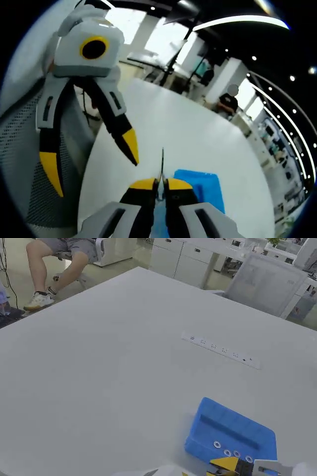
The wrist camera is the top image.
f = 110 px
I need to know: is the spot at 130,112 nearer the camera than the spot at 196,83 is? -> Yep.
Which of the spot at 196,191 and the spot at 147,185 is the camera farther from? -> That would be the spot at 196,191.
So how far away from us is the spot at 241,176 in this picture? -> 13.2 inches from the camera.
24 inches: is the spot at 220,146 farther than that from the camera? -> Nope.
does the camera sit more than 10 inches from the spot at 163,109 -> Yep.
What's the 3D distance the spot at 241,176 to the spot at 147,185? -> It's about 19.6 inches.
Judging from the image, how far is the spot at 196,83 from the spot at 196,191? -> Roughly 82.2 inches in a straight line.
